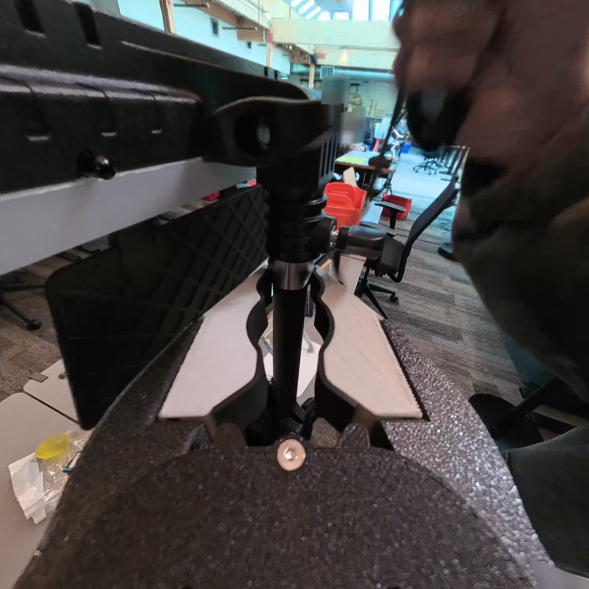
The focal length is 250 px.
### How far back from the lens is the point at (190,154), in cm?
Approx. 8.1 cm

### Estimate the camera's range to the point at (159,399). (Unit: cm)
Approx. 6.6 cm

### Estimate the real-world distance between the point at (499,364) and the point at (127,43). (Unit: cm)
Approx. 237.3 cm

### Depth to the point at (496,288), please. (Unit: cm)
Approx. 19.9 cm

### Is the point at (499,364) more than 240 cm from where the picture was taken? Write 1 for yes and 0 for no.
0

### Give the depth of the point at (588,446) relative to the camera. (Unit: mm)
Approx. 206 mm

